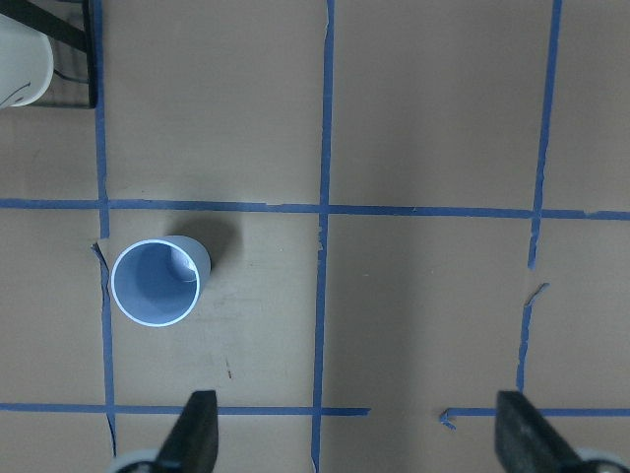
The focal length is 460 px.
Can you confirm the cup at pixel x=160, y=275 lies to the right of the end effector? Return JSON.
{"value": false}
How far must I push the gripper forward so the fingertips line up with the cup at pixel x=160, y=275? (in cm) Return JSON.
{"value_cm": 33.6}
